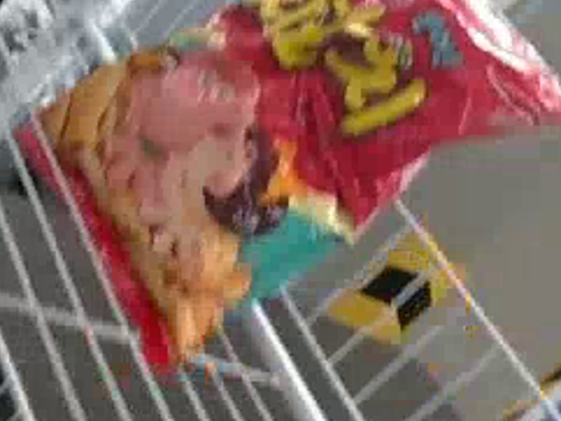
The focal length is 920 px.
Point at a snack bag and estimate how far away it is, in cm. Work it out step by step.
Position in the image: (226, 152)
Endpoints: (96, 240), (490, 5)
Apparent size = sqrt((490 - 96)^2 + (240 - 5)^2) = 459 px
True size ≈ 20.7 cm
Distance from the camera = focal length * true size / apparent size = 920 * 20.7 / 459 = 41.5 cm
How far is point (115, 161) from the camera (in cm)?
40.7
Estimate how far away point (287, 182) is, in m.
0.394
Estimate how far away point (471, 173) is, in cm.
165.3
